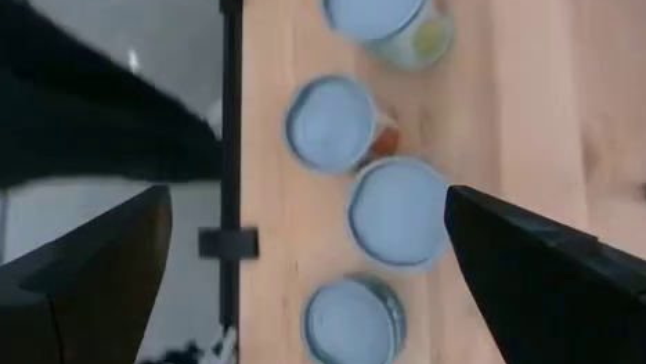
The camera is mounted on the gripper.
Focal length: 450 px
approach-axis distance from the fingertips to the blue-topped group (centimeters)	11.6
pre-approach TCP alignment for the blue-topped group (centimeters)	right by 5.9, then down by 7.4
